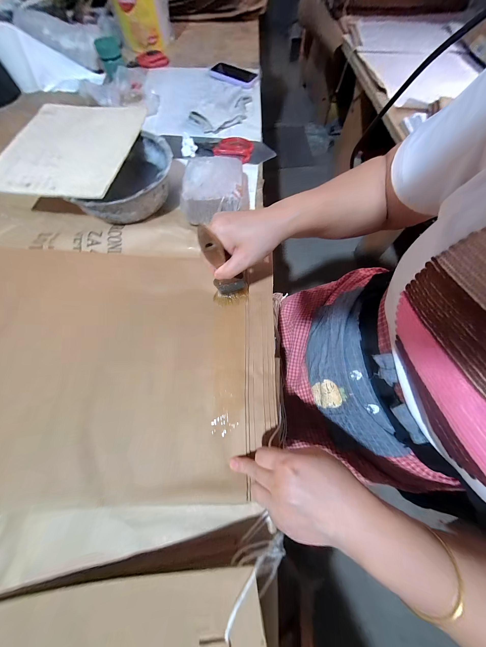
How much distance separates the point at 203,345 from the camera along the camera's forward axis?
0.320 metres

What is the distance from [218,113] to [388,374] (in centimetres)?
75.5

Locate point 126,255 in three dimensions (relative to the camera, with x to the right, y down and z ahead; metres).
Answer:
(-0.214, -0.124, 0.375)

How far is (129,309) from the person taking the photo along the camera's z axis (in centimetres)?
32.6

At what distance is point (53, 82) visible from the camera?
0.691 metres

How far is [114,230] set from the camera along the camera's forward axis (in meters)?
0.409

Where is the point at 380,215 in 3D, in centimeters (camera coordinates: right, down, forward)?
(19.1, -15.1, 28.5)

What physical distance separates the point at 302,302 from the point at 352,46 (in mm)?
1655

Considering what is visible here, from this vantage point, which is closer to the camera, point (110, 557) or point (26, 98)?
point (110, 557)

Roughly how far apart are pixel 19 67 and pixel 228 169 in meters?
0.856

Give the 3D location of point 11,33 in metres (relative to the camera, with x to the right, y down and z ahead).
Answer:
(-0.665, -0.835, 0.588)

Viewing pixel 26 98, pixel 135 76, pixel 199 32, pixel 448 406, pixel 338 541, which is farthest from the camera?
pixel 199 32

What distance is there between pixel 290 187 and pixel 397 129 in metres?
0.911

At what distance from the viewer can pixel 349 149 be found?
49.87 inches

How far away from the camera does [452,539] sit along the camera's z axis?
0.657 ft

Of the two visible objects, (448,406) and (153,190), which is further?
(153,190)

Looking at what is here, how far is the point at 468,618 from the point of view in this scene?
0.518ft

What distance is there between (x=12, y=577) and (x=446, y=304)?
1.656ft

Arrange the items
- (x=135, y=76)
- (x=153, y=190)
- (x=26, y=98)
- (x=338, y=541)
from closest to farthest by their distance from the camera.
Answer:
(x=338, y=541) → (x=153, y=190) → (x=135, y=76) → (x=26, y=98)

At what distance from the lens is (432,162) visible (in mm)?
197

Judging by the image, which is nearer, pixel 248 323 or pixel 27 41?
pixel 248 323

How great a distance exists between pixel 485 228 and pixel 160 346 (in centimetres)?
34.9

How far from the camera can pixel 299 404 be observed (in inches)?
16.11
